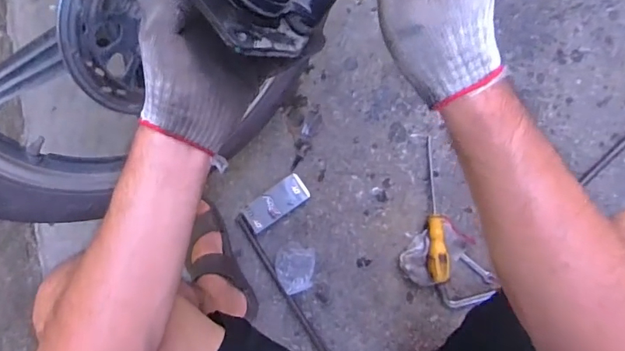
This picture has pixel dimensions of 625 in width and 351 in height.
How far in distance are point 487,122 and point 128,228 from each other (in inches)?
10.22

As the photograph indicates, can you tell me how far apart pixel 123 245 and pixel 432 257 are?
585mm

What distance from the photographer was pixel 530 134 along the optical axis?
29.2 cm

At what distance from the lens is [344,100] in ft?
2.779

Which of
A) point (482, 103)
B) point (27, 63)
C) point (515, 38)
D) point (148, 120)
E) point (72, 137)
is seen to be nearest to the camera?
point (482, 103)

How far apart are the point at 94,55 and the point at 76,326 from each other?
277 millimetres

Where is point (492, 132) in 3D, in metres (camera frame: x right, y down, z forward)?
(0.110, -0.026, 0.285)

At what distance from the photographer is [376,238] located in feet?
2.722

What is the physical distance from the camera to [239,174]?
2.806 feet

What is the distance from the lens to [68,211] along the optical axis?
53.7cm

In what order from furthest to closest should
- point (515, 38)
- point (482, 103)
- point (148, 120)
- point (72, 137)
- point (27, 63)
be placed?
point (72, 137), point (515, 38), point (27, 63), point (148, 120), point (482, 103)

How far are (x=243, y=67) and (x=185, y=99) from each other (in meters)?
0.067

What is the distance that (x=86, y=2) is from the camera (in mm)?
409

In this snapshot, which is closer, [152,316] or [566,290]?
[566,290]

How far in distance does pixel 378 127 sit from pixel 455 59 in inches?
22.33

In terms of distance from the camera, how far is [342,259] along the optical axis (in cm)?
84.0

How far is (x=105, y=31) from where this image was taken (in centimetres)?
43.9

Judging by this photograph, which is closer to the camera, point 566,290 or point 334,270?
point 566,290

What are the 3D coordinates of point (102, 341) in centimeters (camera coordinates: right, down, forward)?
(-15.5, 12.2, 30.6)

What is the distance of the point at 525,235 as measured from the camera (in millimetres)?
308

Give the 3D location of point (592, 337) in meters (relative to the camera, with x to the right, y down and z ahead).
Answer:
(0.180, 0.105, 0.295)

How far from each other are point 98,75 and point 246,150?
412 millimetres

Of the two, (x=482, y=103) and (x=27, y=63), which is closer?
(x=482, y=103)
